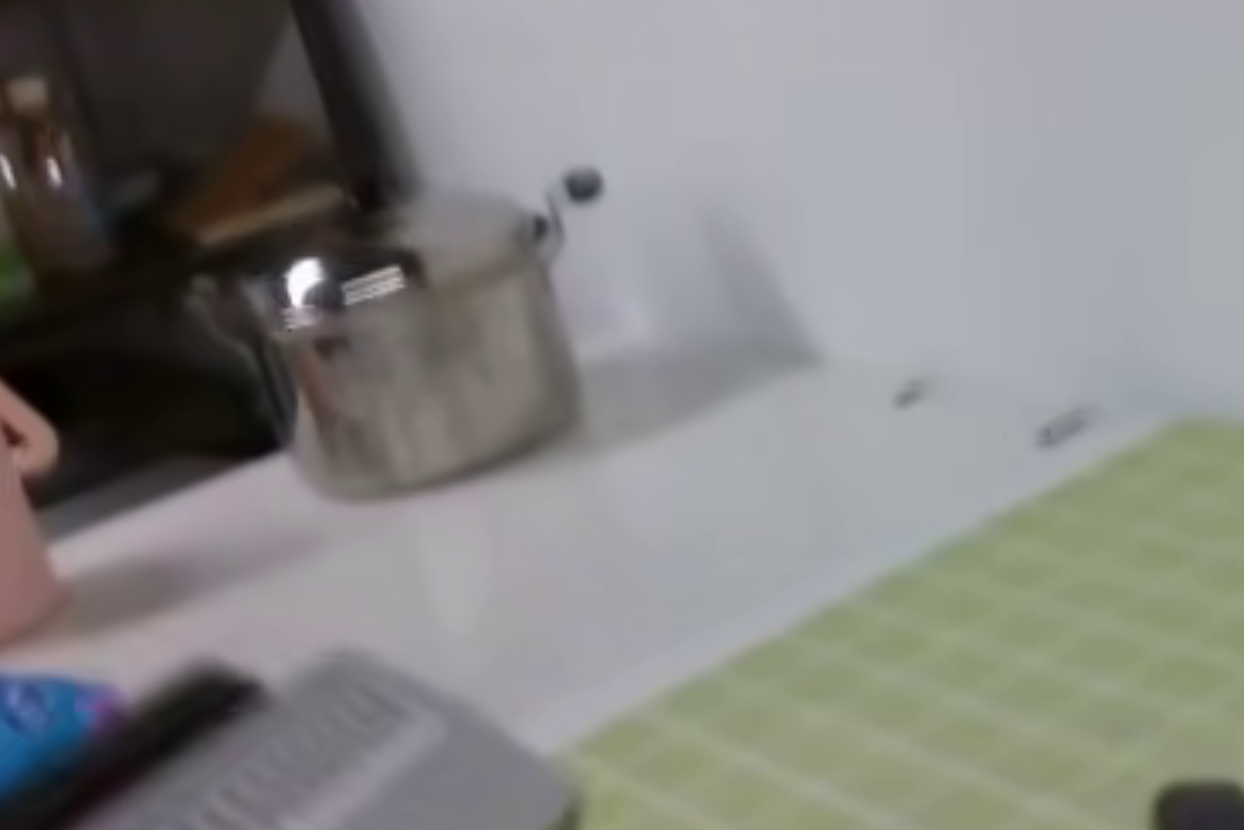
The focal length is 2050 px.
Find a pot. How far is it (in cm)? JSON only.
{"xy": [408, 323], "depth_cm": 126.0}
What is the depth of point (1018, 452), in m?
1.117
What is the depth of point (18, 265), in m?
1.659
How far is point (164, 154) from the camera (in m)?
2.018
